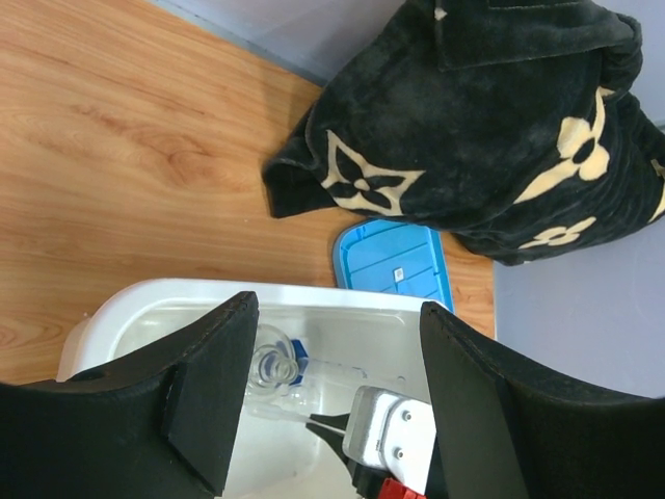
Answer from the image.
the spot at pixel <340, 156> depth: 49.2 cm.
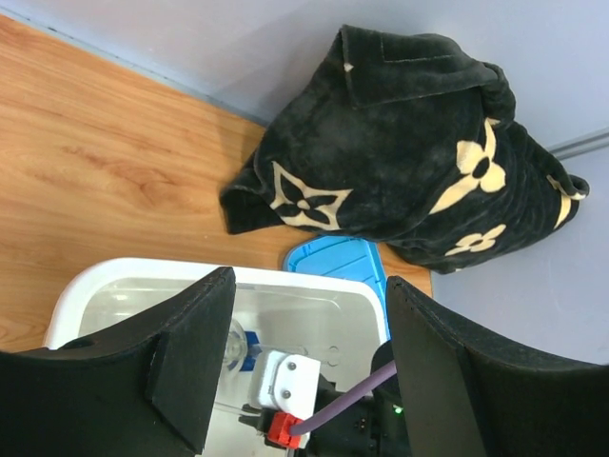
the spot at pixel <104, 266> depth: 24.0 cm.
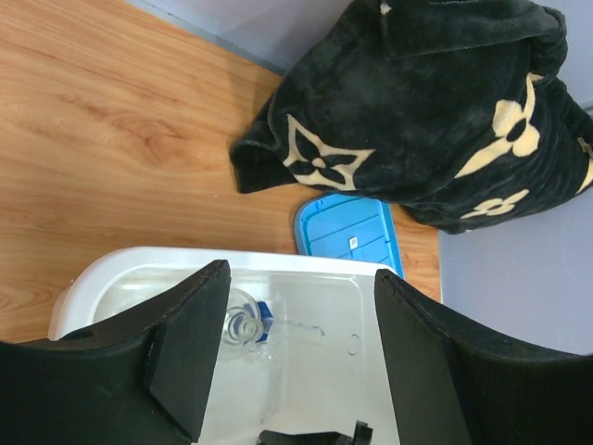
the spot at pixel <426, 245> depth: 81.5 cm.
